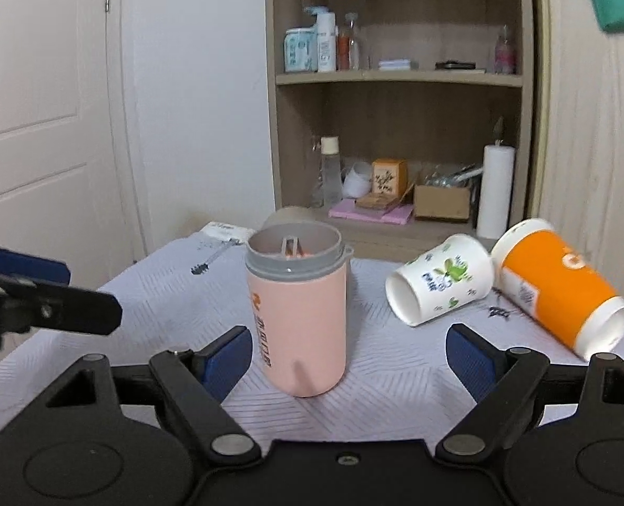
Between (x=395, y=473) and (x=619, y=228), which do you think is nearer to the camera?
(x=395, y=473)

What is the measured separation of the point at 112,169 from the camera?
1318 mm

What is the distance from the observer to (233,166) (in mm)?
1258

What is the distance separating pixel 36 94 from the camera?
95.7 centimetres

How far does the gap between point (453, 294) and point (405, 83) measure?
0.705 metres

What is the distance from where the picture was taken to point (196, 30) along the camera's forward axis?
1.116 m

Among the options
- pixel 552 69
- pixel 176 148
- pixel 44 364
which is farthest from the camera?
pixel 176 148

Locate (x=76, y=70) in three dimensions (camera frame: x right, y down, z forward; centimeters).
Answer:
(-83.3, -61.8, 107.2)

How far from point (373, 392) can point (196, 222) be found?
1268 millimetres

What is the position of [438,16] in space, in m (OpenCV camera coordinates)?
(0.283, -0.551, 0.753)

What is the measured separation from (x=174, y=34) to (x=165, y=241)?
808 mm

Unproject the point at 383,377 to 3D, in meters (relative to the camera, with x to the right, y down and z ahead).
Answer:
(0.052, 0.093, 0.280)

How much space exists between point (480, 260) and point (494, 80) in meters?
0.390

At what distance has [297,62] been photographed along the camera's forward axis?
2.258 feet

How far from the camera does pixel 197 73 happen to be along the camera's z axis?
1.179 m

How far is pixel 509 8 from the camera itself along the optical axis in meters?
0.671

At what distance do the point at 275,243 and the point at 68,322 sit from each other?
0.143 meters

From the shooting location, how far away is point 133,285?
42.5cm

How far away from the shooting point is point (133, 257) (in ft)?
4.869

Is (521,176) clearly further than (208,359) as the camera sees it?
Yes

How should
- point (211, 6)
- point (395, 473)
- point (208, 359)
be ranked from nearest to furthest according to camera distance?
point (395, 473) < point (208, 359) < point (211, 6)

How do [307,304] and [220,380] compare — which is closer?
[220,380]

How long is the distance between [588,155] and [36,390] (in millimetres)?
726
